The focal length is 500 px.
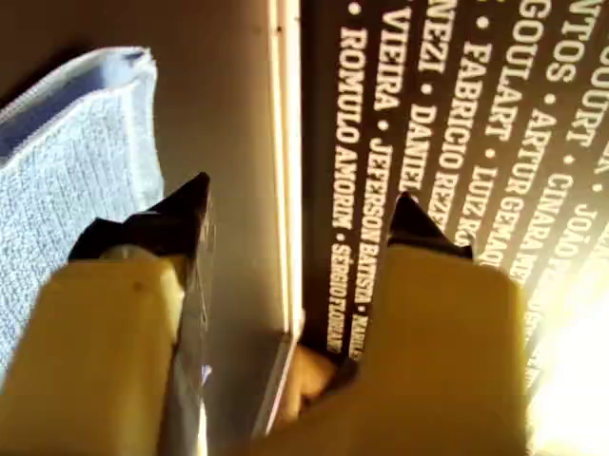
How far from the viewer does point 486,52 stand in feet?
1.702

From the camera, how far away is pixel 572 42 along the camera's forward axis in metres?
0.492

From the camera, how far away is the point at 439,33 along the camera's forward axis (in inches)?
20.34

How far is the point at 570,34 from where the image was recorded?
0.487 metres

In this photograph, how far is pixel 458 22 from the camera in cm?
50.4

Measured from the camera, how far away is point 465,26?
1.657 feet

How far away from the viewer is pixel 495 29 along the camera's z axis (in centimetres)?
50.1

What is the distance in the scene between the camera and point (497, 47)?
1.680 feet

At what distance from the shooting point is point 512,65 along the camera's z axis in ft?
1.711
